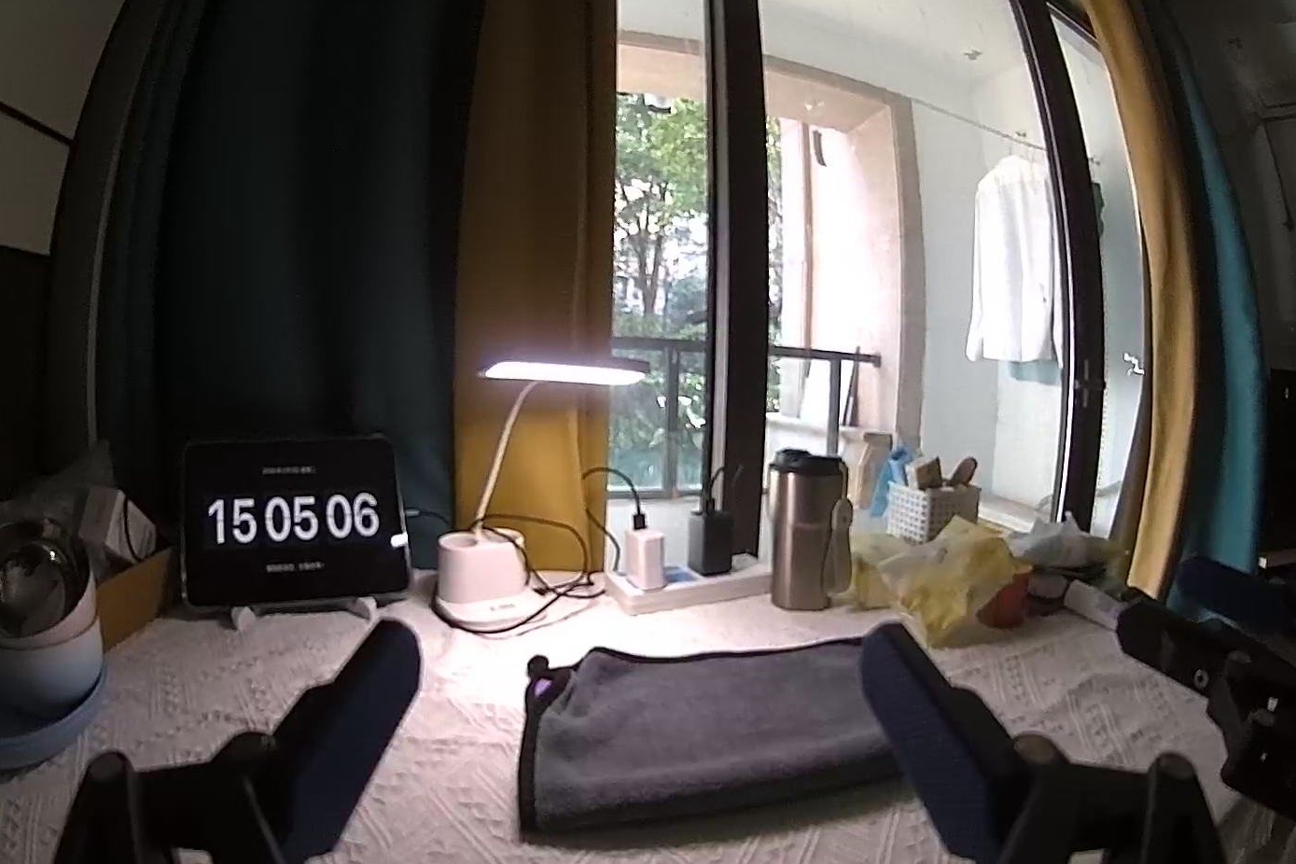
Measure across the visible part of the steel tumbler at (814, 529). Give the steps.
Actual span ≈ 7.7 cm
Endpoints: (773, 529), (846, 529)
Span in the image = 846 − 773 = 73 px
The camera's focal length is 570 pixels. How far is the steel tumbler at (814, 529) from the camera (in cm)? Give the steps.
Depth = focal length × actual span / span in the image = 570 × 7.7 / 73 = 60.1 cm
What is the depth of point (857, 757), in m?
0.293
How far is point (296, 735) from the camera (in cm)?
7.1
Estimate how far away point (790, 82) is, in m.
1.947
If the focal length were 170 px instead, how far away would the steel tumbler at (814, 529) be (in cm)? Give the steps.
Depth = focal length × actual span / span in the image = 170 × 7.7 / 73 = 17.9 cm
